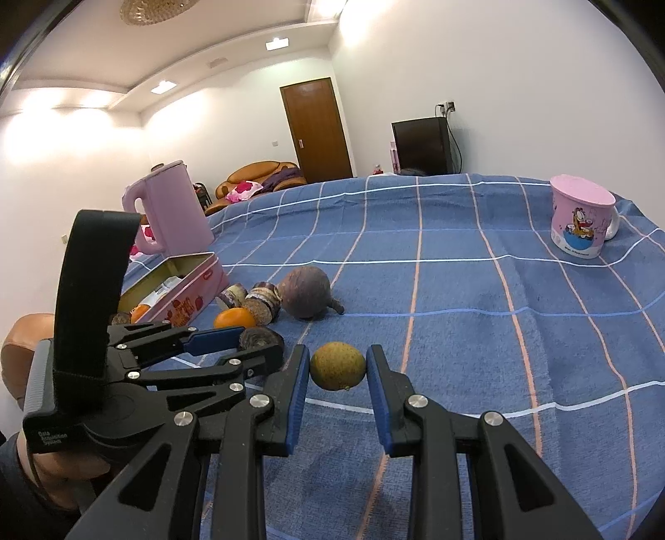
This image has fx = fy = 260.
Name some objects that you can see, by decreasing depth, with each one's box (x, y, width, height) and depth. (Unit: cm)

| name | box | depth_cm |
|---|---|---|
| brown wooden door | [281, 78, 72, 105] | 363.6 |
| brown leather chair | [204, 161, 103, 55] | 358.6 |
| pink pillow | [225, 181, 38, 22] | 329.1 |
| black television | [392, 117, 64, 59] | 152.0 |
| pink plastic pitcher | [122, 160, 92, 97] | 46.8 |
| pink rectangular box | [118, 252, 111, 74] | 29.7 |
| purple beetroot | [278, 266, 66, 53] | 21.4 |

